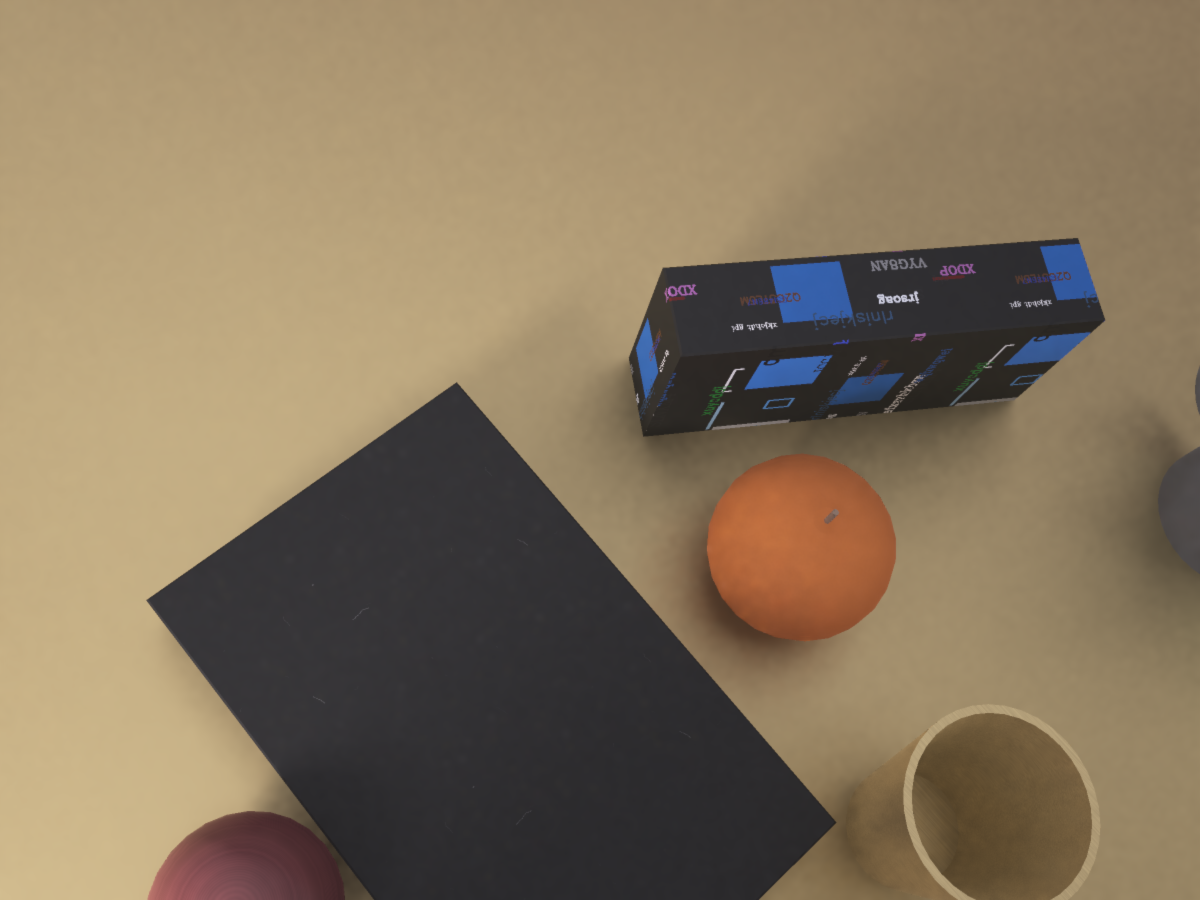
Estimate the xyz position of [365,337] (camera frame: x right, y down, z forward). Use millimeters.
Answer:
(-104, -50, 544)

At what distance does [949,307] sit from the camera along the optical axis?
1.616 ft

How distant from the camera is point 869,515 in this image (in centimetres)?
47.4

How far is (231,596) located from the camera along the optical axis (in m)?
0.456

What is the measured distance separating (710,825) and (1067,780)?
0.419 ft

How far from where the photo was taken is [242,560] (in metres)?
0.462

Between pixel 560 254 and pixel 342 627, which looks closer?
pixel 342 627

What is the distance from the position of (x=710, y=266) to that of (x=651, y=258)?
0.099 metres

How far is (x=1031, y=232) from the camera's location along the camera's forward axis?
0.616 metres

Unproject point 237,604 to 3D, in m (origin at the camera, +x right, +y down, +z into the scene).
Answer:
(-0.135, 0.058, 0.456)

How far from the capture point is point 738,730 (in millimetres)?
465

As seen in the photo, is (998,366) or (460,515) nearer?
(460,515)

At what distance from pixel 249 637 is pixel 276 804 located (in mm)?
69

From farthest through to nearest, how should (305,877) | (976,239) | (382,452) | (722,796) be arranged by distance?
(976,239) > (382,452) > (722,796) > (305,877)

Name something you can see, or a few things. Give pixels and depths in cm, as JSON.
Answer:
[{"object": "cup", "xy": [979, 812], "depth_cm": 48.3}]

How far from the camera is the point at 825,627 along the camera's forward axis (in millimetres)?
476

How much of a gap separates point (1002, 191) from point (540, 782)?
38.3cm

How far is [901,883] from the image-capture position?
0.451m
